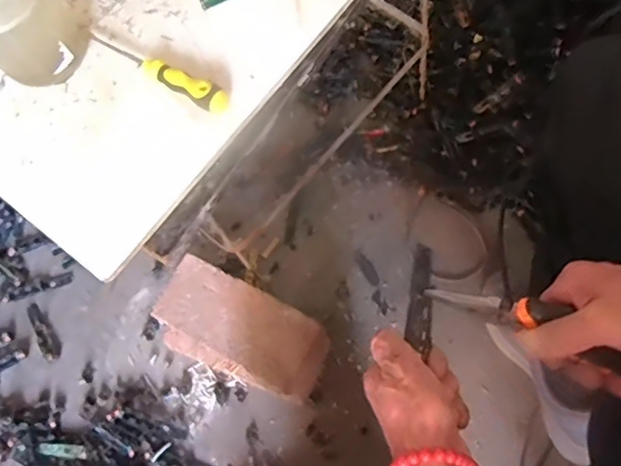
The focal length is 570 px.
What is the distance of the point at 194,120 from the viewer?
0.470 m

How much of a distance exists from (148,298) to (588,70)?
698 mm

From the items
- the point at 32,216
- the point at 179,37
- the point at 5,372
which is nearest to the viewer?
the point at 32,216

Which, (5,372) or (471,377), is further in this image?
(5,372)

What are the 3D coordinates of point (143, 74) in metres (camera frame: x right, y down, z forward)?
(-0.138, -0.133, 0.484)

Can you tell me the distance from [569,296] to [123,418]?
0.665m

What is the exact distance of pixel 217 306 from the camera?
78.2cm

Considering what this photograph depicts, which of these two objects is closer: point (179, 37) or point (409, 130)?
point (179, 37)

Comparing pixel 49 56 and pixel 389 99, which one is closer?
pixel 49 56

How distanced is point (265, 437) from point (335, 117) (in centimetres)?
50.1

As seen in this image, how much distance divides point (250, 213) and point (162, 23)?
45.5cm

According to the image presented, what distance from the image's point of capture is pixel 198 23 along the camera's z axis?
50.0 centimetres

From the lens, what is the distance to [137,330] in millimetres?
891

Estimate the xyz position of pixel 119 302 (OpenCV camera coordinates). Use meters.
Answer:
(-0.289, 0.104, 0.907)

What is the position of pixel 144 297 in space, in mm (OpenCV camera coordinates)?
(-252, 97, 907)

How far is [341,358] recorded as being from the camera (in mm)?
822

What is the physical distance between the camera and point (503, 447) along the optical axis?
74.1 centimetres

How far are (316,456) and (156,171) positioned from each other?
0.484 meters

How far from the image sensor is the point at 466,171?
85.6 centimetres

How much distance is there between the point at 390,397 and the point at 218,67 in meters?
0.295

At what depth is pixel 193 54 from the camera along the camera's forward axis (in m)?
0.490

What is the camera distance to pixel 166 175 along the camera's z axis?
462 mm

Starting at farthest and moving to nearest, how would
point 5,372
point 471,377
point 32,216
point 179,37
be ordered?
point 5,372 → point 471,377 → point 179,37 → point 32,216
